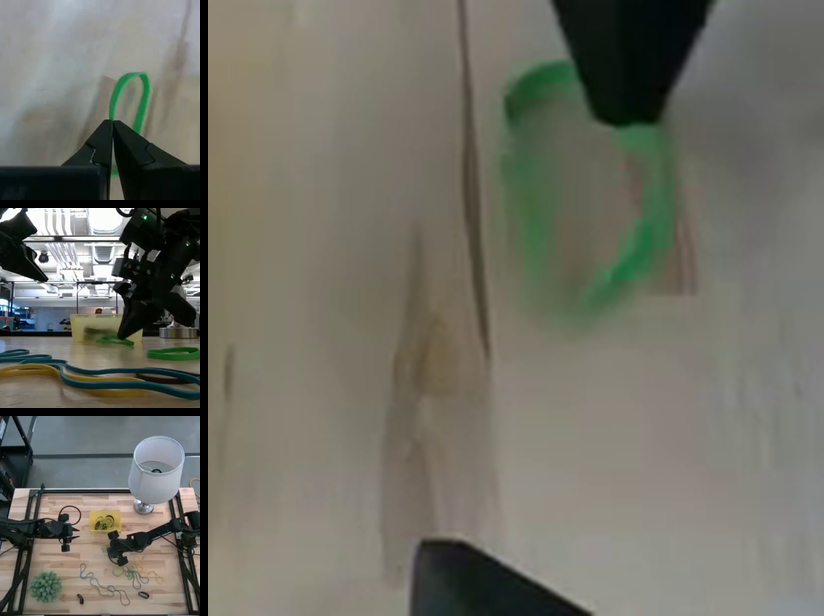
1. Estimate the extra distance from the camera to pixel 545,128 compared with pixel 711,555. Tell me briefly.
My estimate is 5.9 cm.
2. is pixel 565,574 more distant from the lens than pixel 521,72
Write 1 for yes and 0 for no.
0
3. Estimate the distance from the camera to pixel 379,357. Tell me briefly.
Roughly 28.0 cm from the viewpoint.
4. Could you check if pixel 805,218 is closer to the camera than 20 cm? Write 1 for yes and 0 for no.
0
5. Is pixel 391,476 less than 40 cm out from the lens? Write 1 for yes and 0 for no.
1
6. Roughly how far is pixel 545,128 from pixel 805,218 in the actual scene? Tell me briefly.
Straight line: 6.0 cm.
